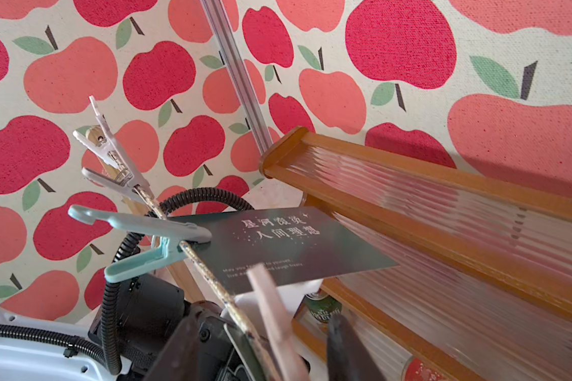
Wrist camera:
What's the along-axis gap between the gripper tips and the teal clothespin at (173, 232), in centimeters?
8.7

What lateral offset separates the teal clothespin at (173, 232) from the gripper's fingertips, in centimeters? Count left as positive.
4.9

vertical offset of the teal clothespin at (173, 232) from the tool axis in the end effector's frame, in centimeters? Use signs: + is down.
3.9

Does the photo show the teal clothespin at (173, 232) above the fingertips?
yes

